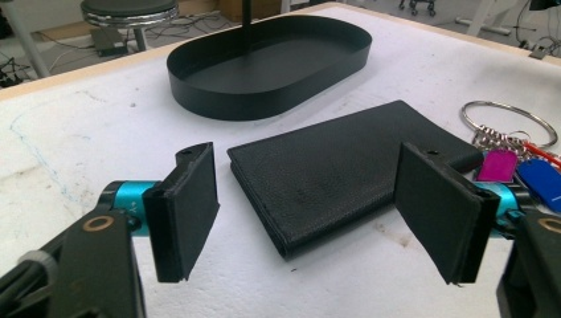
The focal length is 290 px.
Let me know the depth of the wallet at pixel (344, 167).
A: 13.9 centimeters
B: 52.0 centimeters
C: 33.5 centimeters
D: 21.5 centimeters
D
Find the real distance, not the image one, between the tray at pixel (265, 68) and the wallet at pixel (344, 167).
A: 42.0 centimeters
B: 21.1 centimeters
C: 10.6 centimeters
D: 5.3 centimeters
B
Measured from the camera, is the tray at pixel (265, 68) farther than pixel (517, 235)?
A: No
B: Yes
B
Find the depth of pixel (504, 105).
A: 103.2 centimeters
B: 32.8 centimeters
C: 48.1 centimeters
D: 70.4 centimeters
B
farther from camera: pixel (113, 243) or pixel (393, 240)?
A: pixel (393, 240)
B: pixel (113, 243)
A
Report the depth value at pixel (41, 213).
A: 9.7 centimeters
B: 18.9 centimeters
B
